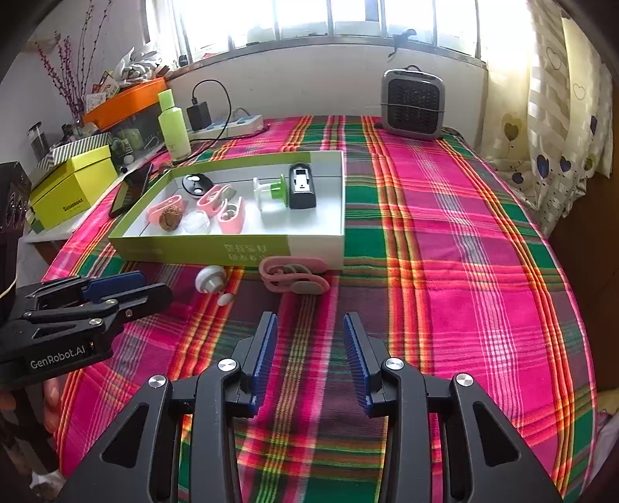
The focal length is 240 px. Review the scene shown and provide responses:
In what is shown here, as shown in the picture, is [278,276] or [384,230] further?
[384,230]

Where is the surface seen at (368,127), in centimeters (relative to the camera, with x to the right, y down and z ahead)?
(12.5, -27.1, 42.2)

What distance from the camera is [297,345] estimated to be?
0.472 ft

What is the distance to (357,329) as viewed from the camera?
0.332 ft

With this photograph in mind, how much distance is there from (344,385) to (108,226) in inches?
15.42

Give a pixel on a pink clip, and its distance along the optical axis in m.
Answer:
[292, 276], 0.159 m

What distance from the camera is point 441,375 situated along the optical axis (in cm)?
11.7

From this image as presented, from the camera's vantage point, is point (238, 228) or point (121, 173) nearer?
point (238, 228)

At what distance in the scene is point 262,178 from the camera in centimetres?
28.4

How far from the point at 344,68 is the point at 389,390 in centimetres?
67.1

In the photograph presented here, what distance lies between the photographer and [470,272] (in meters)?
0.164

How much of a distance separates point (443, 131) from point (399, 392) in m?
0.566

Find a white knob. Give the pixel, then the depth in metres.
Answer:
[209, 279], 0.161 metres

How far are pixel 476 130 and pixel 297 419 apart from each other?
79.1 cm

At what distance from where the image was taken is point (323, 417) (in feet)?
0.364

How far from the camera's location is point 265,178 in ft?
0.931

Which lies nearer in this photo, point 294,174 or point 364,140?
point 294,174

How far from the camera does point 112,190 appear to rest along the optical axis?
0.379m

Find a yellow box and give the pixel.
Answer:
(73,185)

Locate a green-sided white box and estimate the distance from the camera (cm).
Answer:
(317,243), 16.0 cm

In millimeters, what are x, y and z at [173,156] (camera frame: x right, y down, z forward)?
(-274, -212, 399)
